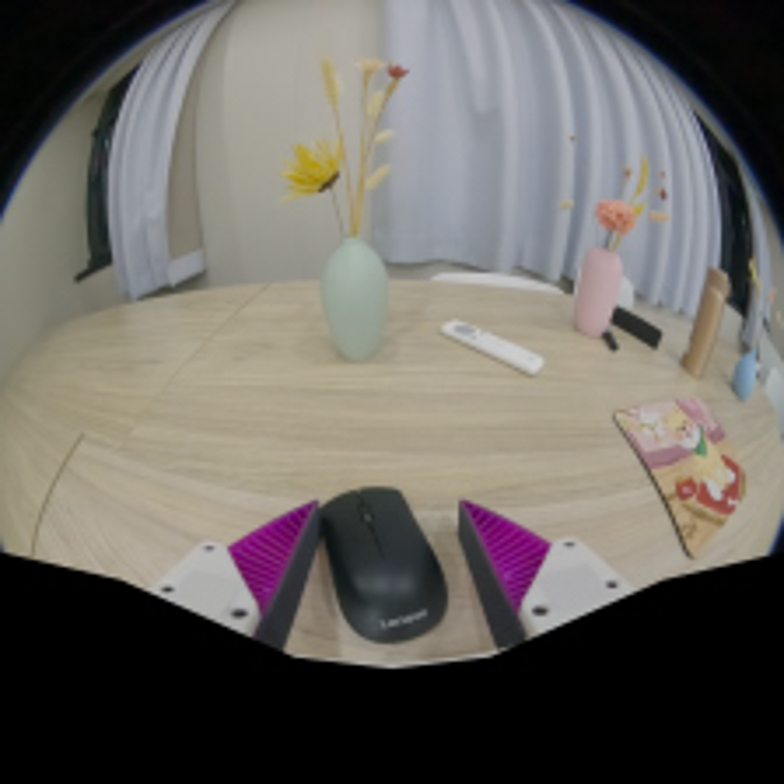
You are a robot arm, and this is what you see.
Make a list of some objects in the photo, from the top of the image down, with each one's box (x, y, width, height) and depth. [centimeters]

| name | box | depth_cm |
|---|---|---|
| yellow flower | [284, 140, 59, 63] | 21.7 |
| pink flower | [595, 200, 42, 34] | 27.1 |
| light green vase | [322, 238, 66, 122] | 28.0 |
| pink vase | [574, 248, 49, 88] | 37.9 |
| white remote control | [441, 322, 101, 52] | 35.9 |

